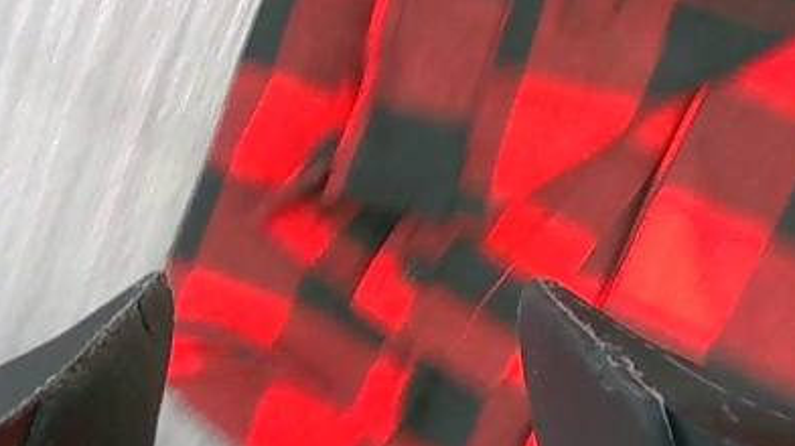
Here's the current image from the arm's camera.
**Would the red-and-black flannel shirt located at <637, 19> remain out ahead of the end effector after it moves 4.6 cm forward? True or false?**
true

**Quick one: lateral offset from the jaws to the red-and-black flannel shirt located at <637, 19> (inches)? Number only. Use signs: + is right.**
3.3

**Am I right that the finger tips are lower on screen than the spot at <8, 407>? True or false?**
false

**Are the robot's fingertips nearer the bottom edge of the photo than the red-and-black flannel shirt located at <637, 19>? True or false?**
true

